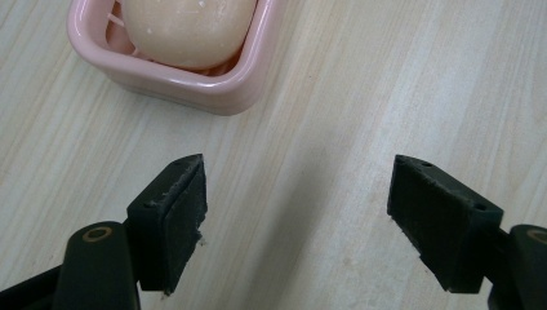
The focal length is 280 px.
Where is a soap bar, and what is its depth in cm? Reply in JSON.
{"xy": [187, 32], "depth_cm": 11.0}
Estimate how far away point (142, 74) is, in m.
0.118
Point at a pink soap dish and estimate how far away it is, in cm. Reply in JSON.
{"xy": [221, 89], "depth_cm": 11.7}
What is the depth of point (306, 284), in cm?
14.2
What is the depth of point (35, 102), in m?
0.148
